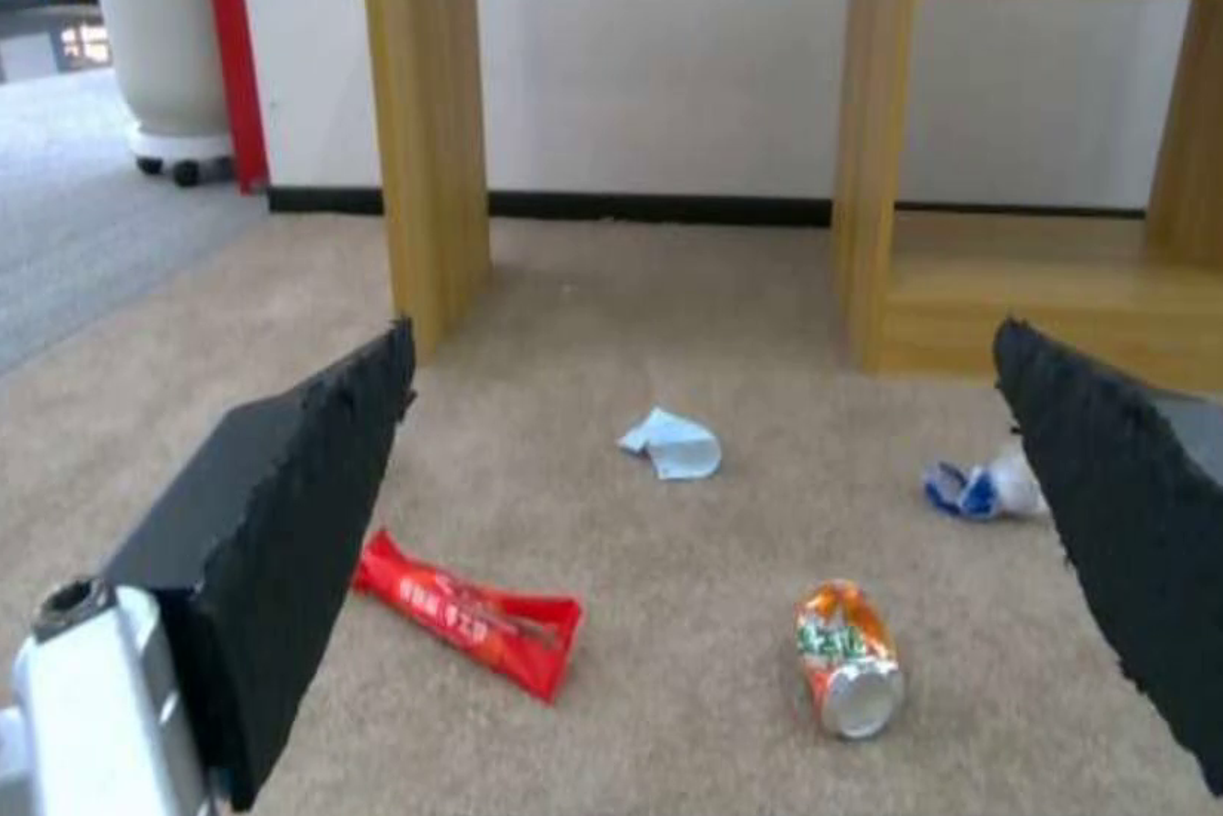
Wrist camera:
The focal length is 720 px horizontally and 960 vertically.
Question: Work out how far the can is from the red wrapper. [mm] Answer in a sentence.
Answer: Taking depth into account, the can and the red wrapper are 304 mm apart.

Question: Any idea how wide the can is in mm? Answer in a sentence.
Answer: Side to side, the width of the can is about 74 mm.

